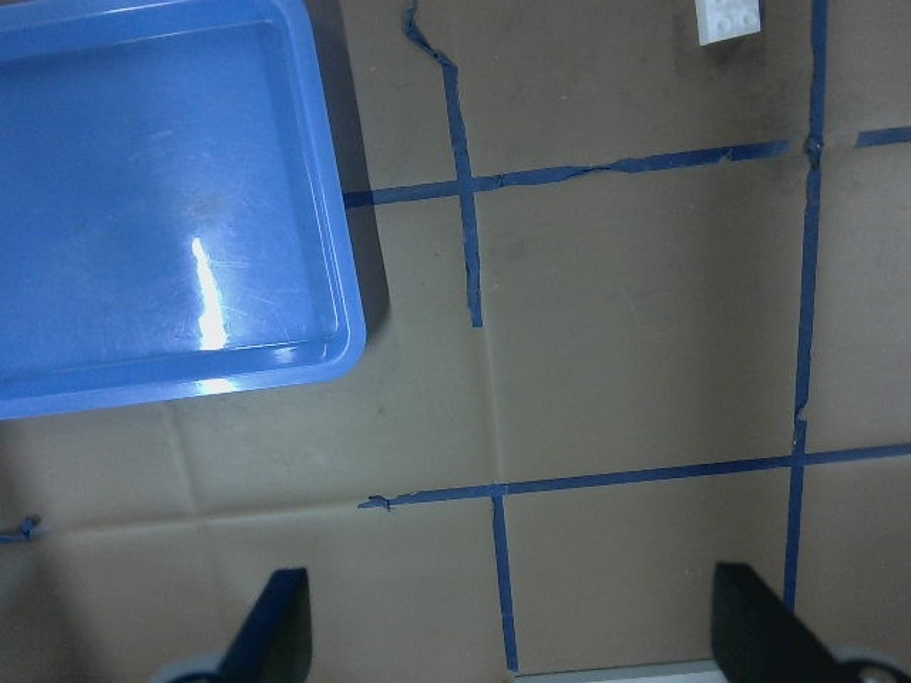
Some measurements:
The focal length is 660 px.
[INFO] Image-frame vertical shift to point the jaws at the blue tray near (178, 263): Up
[INFO] the blue tray near (178, 263) horizontal side vs hand: Left
[INFO] the blue tray near (178, 263) z-depth: 19 inches
